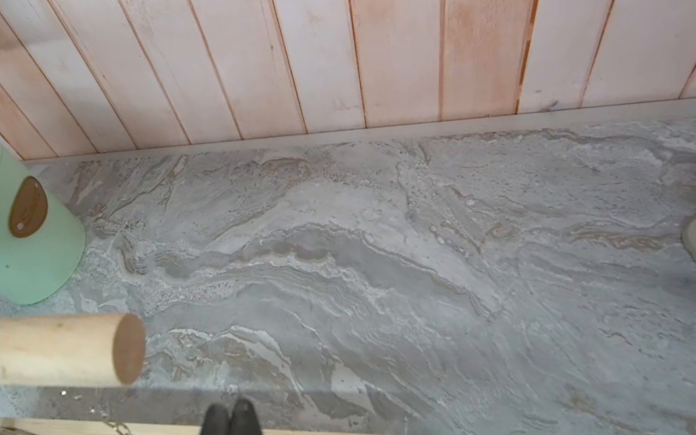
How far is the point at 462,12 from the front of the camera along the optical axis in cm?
38.2

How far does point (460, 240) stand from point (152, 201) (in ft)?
1.008

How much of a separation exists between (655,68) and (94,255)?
1.731 ft

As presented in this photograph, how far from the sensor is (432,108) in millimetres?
457

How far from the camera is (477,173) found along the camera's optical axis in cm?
42.3

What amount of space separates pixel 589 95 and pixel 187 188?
0.379 meters

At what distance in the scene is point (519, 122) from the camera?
0.447 m

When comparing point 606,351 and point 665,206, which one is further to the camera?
point 665,206

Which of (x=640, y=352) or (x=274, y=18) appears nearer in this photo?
(x=640, y=352)

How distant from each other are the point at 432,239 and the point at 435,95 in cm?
13.4

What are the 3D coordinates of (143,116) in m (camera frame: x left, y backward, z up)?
(0.241, -0.476, 0.111)

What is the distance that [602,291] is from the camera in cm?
36.1

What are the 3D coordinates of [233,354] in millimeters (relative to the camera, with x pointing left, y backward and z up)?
(96, -361, -105)

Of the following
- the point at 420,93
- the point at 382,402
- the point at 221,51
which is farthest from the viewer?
the point at 420,93

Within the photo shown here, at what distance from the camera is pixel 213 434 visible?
8.2 cm

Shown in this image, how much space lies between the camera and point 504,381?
33.6 centimetres

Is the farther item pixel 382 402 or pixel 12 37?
pixel 12 37

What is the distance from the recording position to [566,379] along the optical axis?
334mm

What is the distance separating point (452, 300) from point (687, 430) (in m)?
0.131

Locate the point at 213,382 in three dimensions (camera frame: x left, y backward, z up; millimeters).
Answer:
(110, -351, -124)

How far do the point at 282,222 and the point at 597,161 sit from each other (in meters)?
0.259

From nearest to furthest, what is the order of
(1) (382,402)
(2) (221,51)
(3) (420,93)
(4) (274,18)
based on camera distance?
(1) (382,402)
(4) (274,18)
(2) (221,51)
(3) (420,93)

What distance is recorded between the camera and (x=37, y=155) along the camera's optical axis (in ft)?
1.756
